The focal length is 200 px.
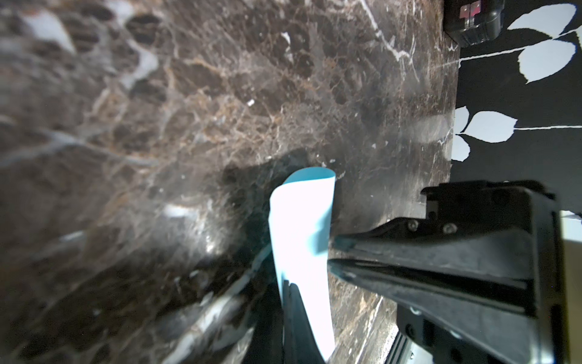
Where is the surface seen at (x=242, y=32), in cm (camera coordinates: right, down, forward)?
(-1.6, -5.0, 7.5)

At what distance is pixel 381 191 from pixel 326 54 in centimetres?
12.9

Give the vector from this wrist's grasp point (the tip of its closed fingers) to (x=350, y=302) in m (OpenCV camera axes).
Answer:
(0.052, 0.044, 0.069)

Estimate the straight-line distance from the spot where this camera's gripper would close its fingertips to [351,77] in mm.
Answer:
125

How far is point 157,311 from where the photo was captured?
0.206 feet

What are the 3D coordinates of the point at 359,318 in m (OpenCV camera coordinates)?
(0.065, 0.117, 0.180)

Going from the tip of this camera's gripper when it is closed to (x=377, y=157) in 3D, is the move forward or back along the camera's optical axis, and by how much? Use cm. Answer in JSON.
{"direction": "forward", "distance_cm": 8.1}

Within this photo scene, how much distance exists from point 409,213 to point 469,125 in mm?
466

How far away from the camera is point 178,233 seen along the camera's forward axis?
6.5 cm

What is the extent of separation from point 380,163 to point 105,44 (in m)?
0.187

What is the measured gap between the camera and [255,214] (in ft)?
0.283

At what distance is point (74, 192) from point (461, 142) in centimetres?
75.6

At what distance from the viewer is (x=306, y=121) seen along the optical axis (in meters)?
0.105

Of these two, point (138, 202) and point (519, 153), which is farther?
point (519, 153)

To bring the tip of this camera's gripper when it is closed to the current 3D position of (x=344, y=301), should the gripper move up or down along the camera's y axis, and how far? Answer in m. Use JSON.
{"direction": "down", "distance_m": 0.039}

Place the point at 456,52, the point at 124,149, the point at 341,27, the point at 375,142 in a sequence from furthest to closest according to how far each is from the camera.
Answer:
the point at 456,52
the point at 375,142
the point at 341,27
the point at 124,149

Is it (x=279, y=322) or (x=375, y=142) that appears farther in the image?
(x=375, y=142)

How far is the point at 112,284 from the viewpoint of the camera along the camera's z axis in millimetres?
54

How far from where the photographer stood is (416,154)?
0.897 ft

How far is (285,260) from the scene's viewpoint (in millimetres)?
89

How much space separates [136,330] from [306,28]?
12.8 centimetres

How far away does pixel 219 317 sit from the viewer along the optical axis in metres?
0.078

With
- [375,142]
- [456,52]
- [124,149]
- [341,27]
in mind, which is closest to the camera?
[124,149]

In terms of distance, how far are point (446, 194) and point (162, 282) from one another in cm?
15.6

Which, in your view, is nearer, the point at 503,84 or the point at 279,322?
the point at 279,322

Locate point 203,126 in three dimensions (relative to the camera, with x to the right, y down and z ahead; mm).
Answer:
(-27, -15, 68)

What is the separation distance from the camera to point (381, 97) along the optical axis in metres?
0.171
